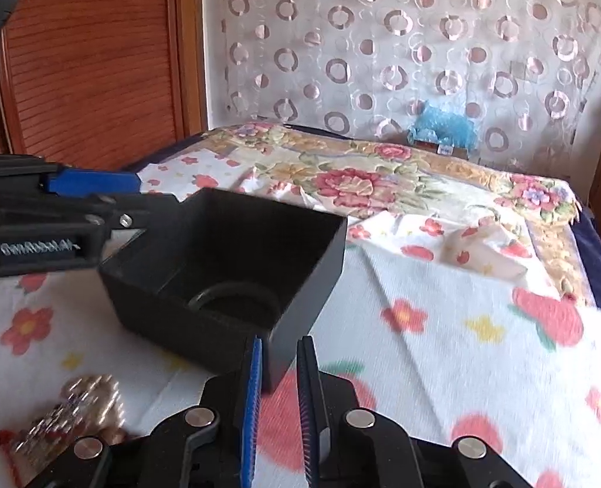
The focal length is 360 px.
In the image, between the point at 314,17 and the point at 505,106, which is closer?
the point at 505,106

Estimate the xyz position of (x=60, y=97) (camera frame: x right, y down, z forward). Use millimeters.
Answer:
(-655, -417, 778)

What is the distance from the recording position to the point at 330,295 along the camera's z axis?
0.274m

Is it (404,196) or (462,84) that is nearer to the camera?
(404,196)

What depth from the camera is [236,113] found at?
7.356ft

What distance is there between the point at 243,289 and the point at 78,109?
946 mm

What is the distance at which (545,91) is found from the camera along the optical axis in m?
1.468

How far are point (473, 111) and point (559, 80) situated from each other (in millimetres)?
559

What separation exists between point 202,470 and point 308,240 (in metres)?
0.217

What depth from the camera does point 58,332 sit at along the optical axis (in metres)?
0.226

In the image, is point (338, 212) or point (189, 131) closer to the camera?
point (338, 212)

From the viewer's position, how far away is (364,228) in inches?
33.33

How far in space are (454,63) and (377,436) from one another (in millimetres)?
2049

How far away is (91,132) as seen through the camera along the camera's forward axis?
0.927m

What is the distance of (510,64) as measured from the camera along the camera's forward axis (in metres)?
1.505

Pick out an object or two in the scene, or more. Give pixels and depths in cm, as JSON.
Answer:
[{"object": "bed", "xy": [485, 350], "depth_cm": 22.6}, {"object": "box", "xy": [221, 274], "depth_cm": 28.3}]

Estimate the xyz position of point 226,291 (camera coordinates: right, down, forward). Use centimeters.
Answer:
(-5.4, 3.5, 25.8)

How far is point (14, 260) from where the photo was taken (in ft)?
0.294
